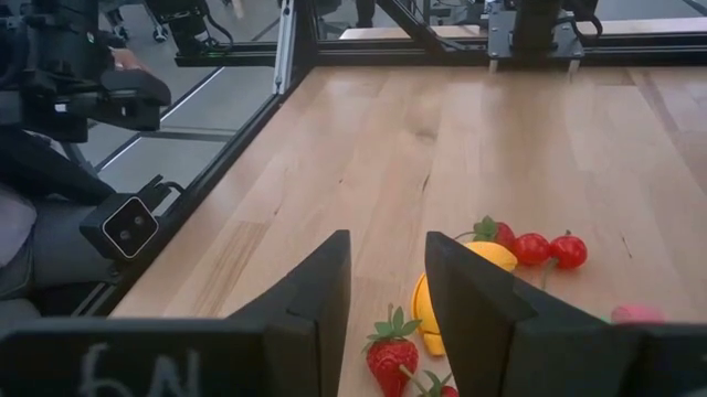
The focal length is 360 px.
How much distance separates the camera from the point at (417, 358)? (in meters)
0.224m
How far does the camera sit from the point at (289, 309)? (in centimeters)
6.2cm
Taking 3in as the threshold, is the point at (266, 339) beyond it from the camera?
no
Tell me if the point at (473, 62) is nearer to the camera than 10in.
no
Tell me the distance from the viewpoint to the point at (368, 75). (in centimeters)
59.0cm
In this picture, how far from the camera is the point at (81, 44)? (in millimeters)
322mm
